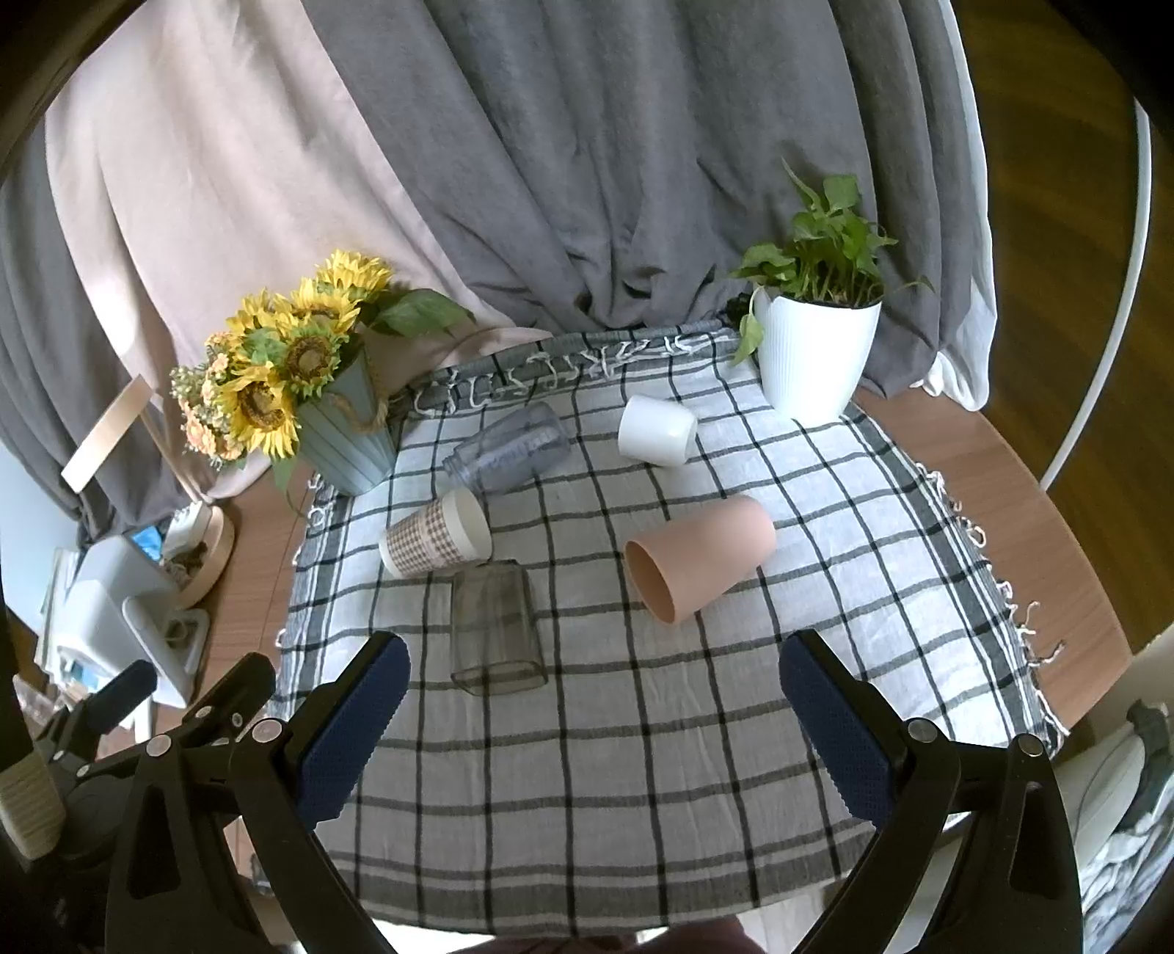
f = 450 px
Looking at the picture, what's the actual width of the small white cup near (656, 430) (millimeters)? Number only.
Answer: 75
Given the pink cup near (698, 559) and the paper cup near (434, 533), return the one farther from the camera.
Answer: paper cup
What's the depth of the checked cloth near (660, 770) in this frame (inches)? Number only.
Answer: 10.9
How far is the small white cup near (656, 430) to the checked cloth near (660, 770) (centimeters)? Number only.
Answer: 29.9
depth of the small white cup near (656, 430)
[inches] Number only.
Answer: 16.8
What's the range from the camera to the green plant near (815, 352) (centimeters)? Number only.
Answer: 39.5
